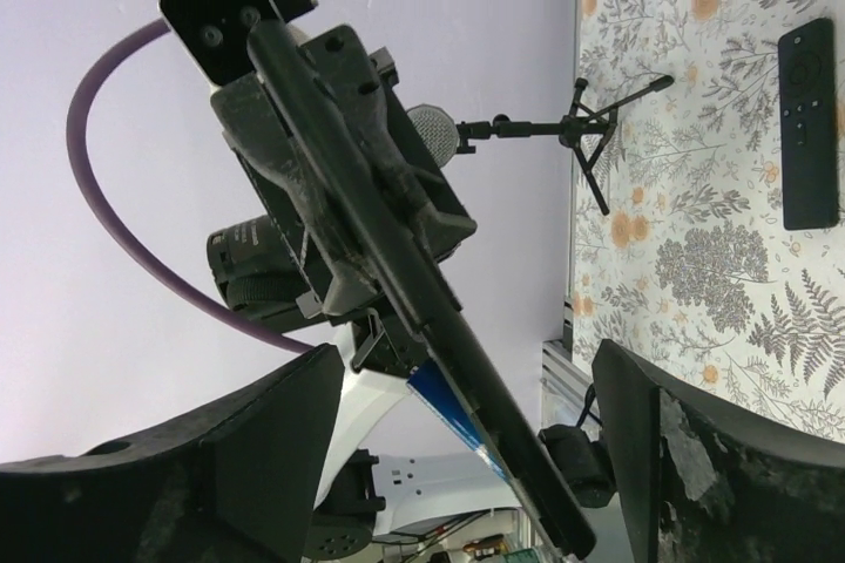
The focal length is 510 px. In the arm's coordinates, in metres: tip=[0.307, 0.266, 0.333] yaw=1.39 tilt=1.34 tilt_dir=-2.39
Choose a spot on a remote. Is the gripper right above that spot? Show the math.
Remote: at (806, 47)
Going straight down, the gripper lands: right of the picture
Offset right in the picture ~ -0.189 m
Offset up in the picture ~ 0.131 m
Picture right, in the arm's axes = (cos(yaw), sin(yaw)) = (cos(1.39), sin(1.39)) = (0.180, 0.984)
Picture up, in the arm's axes = (-sin(yaw), cos(yaw)) = (-0.984, 0.180)
Move = offset right * picture right + offset up * picture up = -0.189 * (0.180, 0.984) + 0.131 * (-0.984, 0.180) = (-0.163, -0.162) m
New position = tip + move = (0.307, 0.266) + (-0.163, -0.162) = (0.144, 0.104) m
Length of the move = sqrt((-0.163)**2 + (-0.162)**2) = 0.230 m
Lined up (within 0.02 m)? 0.230 >= 0.02, so no
